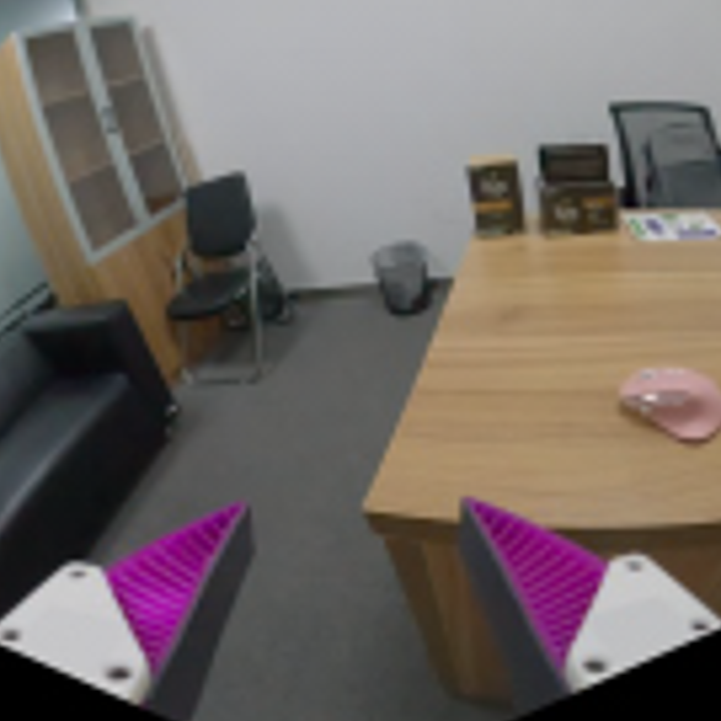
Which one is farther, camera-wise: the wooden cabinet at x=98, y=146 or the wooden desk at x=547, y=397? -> wooden cabinet
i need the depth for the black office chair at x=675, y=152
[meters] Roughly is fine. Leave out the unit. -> 1.2
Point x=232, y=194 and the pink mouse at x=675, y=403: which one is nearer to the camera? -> pink mouse at x=675, y=403
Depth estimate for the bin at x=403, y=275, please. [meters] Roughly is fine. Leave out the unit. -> 2.1
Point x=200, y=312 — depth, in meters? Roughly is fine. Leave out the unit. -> 2.0
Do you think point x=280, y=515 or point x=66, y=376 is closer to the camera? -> point x=280, y=515
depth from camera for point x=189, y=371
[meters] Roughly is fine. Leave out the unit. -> 2.2
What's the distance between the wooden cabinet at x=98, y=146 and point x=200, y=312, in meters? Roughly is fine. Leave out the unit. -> 0.9
